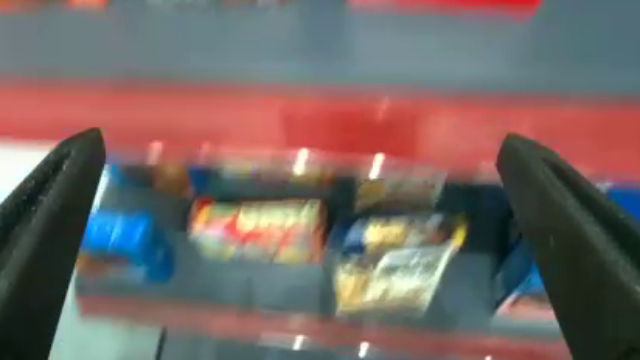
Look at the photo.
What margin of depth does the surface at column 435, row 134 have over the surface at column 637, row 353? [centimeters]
Roughly 17.9 cm
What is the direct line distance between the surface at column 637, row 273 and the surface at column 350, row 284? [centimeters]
Roughly 45.5 cm
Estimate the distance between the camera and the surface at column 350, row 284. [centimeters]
Roughly 53.5 cm
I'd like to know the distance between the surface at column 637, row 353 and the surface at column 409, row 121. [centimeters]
Roughly 18.4 cm
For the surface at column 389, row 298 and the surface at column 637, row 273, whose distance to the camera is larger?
The surface at column 389, row 298
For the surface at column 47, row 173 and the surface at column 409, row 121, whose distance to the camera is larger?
The surface at column 409, row 121
